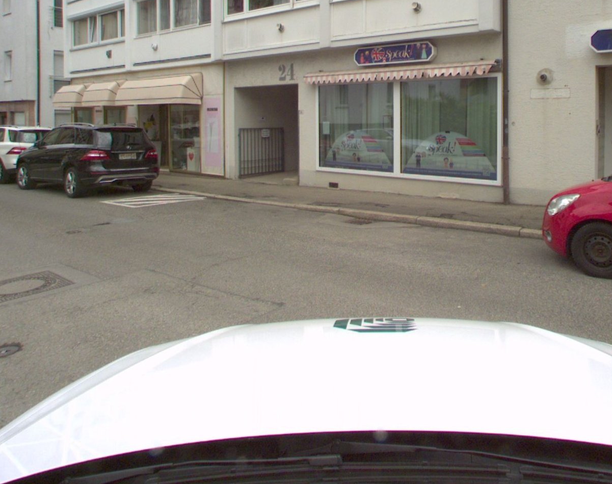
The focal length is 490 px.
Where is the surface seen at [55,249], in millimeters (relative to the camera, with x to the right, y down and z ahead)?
(-3387, 31, 7448)

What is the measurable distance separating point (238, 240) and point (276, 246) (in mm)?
626

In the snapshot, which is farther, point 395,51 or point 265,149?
point 265,149

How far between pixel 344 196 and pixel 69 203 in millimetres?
6101

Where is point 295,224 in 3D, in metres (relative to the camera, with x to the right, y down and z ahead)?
(-0.14, -0.33, 8.67)

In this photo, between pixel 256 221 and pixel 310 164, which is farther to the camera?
pixel 310 164

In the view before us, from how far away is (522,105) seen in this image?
337 inches

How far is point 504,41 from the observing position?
27.4ft

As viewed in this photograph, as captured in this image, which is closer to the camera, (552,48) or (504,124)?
(552,48)

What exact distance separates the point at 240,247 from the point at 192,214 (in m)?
3.11

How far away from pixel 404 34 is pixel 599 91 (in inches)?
157

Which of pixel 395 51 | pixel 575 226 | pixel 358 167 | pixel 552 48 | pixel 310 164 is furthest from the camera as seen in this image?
pixel 310 164

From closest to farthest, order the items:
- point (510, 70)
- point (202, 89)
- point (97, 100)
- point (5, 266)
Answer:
point (5, 266), point (510, 70), point (202, 89), point (97, 100)

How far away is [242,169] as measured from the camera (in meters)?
14.7

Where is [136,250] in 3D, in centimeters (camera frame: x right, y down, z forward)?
(-220, 5, 705)

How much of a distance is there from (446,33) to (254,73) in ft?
20.1

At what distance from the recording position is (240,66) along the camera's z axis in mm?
13627

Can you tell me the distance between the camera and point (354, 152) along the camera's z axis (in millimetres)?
11497

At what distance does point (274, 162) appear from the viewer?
1562 centimetres

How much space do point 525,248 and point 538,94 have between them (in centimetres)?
342

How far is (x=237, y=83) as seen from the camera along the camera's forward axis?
13800mm

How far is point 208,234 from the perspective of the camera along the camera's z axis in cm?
786

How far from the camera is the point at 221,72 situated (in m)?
14.0
